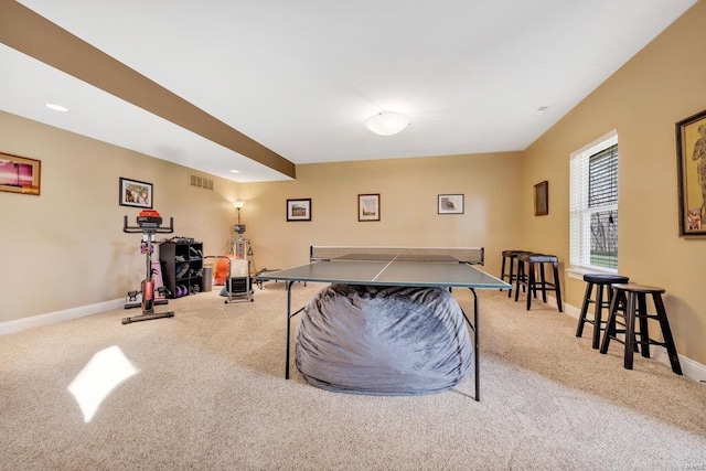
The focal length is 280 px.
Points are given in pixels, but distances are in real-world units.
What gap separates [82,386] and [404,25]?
3505mm

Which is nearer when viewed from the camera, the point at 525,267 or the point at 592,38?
the point at 592,38

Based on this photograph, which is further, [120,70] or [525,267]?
[525,267]

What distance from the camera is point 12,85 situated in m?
2.42

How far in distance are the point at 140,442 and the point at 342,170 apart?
540 cm

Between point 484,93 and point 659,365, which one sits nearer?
point 659,365

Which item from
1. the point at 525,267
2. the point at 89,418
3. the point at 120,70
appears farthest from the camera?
the point at 525,267

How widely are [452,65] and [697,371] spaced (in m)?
3.02

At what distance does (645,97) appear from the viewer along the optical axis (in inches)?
93.6

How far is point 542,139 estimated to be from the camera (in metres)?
4.48

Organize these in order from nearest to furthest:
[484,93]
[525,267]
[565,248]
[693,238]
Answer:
[693,238]
[484,93]
[565,248]
[525,267]

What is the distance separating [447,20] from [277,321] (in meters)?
3.38

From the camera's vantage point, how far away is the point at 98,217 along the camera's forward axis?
3.82m

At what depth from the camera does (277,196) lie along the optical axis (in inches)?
254

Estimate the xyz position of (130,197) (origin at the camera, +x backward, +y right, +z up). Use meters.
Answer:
(-4.22, -3.40, 0.57)

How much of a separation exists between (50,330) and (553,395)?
15.8ft

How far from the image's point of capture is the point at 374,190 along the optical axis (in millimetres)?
5938

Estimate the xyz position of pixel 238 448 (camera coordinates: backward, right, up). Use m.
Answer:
(-1.36, -0.56, -1.05)

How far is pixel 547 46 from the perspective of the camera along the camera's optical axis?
7.70 ft

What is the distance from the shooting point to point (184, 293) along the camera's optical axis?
4762 millimetres

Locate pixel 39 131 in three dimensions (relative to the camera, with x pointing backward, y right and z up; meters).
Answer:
(-3.22, -3.66, 1.21)

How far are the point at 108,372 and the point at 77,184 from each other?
2823mm

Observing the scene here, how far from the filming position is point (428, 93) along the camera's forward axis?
10.3ft
